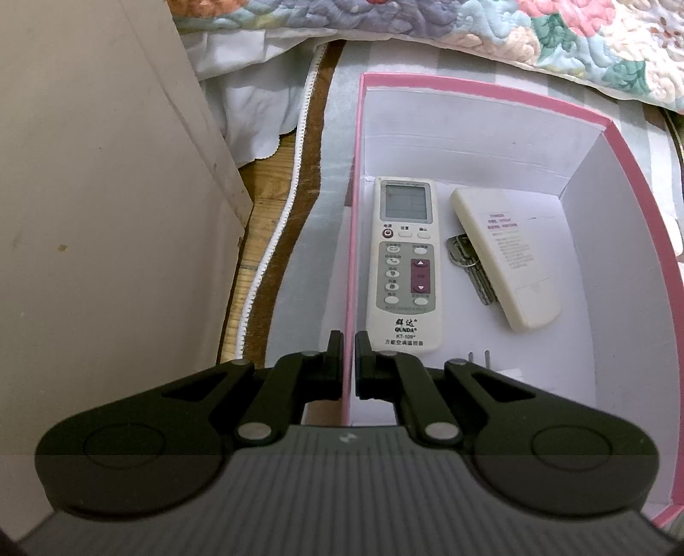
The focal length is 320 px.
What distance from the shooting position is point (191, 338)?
180 mm

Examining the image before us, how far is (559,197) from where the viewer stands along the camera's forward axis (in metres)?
0.259

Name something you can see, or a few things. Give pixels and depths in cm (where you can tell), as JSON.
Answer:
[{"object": "white plug", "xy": [487, 358]}, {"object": "pink box", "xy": [355, 241]}, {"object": "beige cabinet wall", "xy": [95, 214], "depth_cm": 9.7}, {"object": "white remote control", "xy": [405, 264], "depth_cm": 22.0}]

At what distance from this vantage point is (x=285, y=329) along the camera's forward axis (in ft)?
0.726

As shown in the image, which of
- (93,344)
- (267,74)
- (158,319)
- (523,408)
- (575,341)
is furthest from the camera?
(267,74)

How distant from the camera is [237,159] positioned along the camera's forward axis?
277 mm

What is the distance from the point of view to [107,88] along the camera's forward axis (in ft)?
0.287

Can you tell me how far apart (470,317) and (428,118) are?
14.6cm

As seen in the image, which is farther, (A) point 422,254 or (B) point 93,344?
(A) point 422,254

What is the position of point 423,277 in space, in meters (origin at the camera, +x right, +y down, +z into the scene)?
(0.053, 0.009, 0.215)

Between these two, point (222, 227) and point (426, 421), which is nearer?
point (426, 421)

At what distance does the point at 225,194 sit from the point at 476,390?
0.203 m

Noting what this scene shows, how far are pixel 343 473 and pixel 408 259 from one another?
0.185 metres

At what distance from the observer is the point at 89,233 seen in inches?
3.72

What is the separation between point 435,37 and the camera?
200 mm

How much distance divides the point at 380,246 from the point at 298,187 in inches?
3.84

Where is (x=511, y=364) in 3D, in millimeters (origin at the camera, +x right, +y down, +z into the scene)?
(119, 73, 201)

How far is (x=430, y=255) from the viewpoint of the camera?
0.222 m
